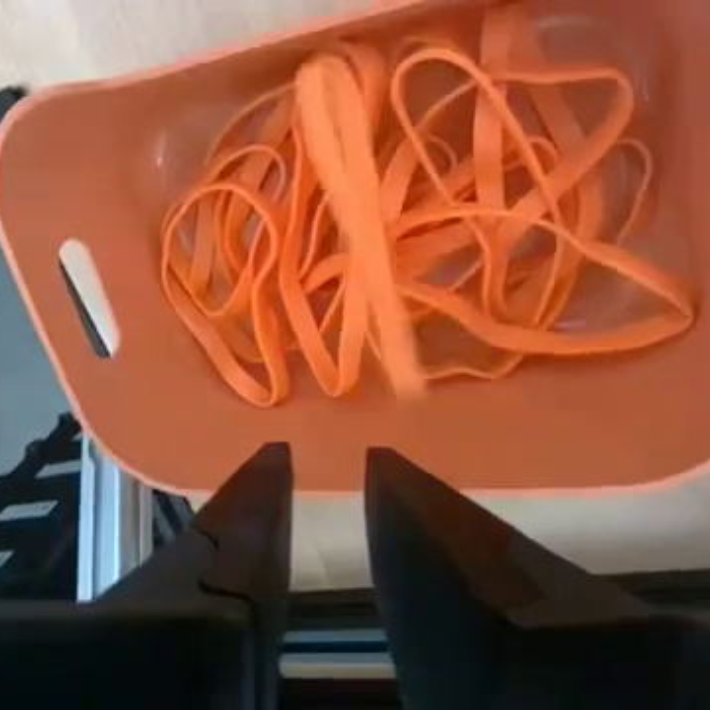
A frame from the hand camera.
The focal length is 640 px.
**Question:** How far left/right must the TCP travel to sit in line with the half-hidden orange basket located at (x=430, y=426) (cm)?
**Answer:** 3.0 centimetres right

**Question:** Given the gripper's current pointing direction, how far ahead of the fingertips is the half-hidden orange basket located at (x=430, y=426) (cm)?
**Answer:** approx. 5.2 centimetres

